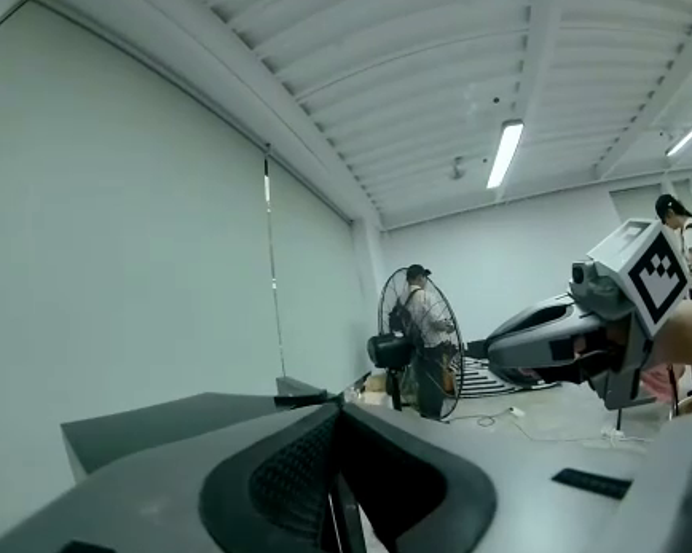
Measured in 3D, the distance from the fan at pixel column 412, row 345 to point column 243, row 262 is 3.1 ft.
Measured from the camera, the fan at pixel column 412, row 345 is 3.5 ft away.
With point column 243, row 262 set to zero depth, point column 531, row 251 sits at 5.8 ft.
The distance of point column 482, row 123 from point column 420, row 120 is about 2.1 ft.
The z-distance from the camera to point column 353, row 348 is 7.7 ft.
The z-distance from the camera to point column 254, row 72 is 3.7 ft.
